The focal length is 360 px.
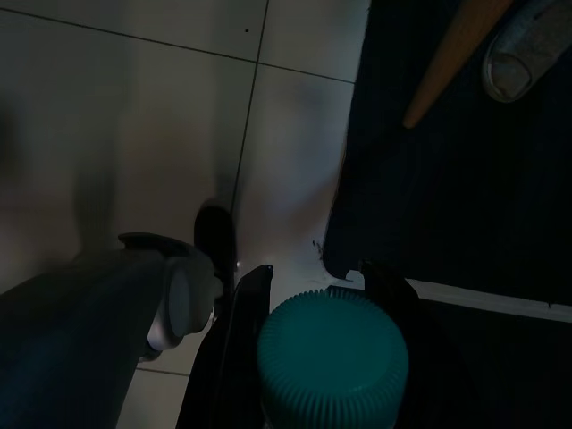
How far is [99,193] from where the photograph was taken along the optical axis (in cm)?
59.4

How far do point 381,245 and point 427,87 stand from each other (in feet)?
0.841

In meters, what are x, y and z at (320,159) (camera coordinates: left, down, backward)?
(-0.057, -0.086, -0.609)

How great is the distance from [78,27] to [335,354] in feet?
2.318

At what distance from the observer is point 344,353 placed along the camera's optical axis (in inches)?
2.57

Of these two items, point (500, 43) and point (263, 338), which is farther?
point (500, 43)

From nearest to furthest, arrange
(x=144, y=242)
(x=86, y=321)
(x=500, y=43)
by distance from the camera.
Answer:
(x=86, y=321)
(x=144, y=242)
(x=500, y=43)

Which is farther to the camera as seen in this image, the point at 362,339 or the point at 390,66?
the point at 390,66

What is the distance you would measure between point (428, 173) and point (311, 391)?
599 millimetres

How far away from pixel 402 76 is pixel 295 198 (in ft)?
0.891

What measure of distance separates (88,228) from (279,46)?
1.432ft

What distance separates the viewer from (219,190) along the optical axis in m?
0.604

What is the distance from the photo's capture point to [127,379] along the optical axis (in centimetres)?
20.4

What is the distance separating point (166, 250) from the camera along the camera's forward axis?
32.4cm

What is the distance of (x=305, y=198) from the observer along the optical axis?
610 mm

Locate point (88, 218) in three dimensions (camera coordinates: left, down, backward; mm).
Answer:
(326, 13, -594)

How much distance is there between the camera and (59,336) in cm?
15.9

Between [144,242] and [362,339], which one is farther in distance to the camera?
[144,242]

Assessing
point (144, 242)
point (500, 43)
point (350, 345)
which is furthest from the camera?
point (500, 43)

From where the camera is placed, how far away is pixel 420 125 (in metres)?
0.602

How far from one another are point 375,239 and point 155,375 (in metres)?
0.437

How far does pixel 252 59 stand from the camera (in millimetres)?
602

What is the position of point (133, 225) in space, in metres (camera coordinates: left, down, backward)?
(0.253, 0.025, -0.597)
